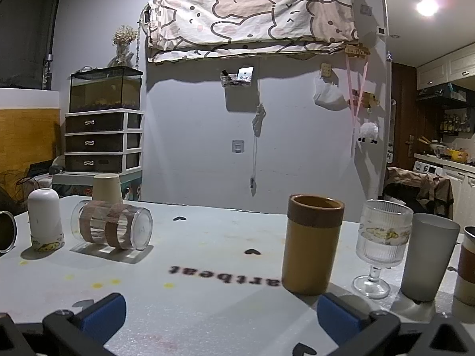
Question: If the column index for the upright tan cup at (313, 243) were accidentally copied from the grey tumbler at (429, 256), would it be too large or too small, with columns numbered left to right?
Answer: too large

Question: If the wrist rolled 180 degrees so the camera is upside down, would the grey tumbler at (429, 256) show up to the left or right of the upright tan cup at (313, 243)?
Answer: left

